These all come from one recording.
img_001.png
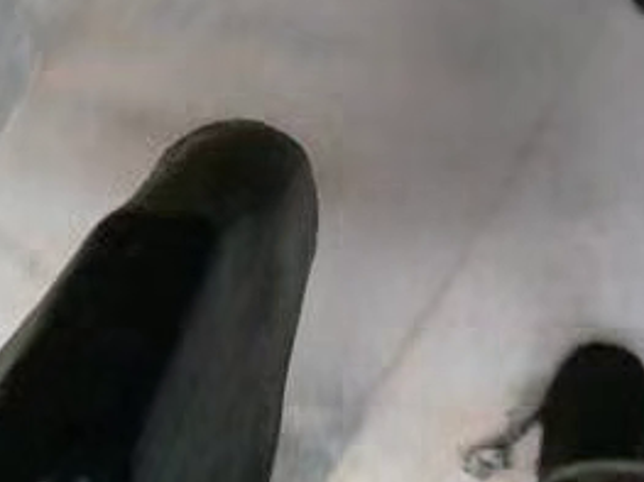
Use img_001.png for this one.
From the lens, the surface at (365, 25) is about 0.668 meters away.
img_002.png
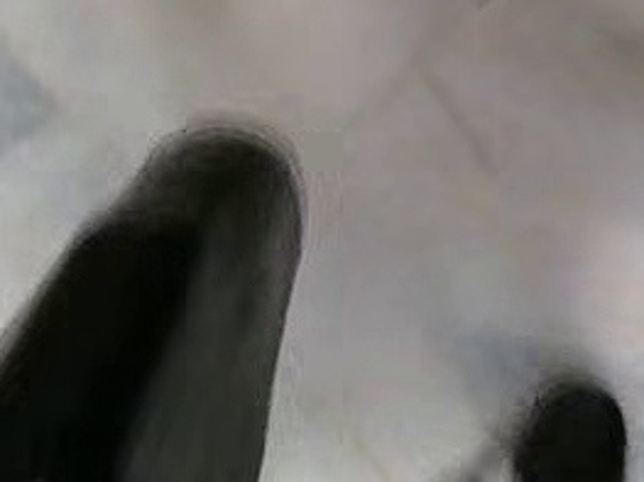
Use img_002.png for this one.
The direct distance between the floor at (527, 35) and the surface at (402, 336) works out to 0.209 meters.
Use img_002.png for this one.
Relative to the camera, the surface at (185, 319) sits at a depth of 0.070 meters.
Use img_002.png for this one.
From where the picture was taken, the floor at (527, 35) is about 0.627 meters away.
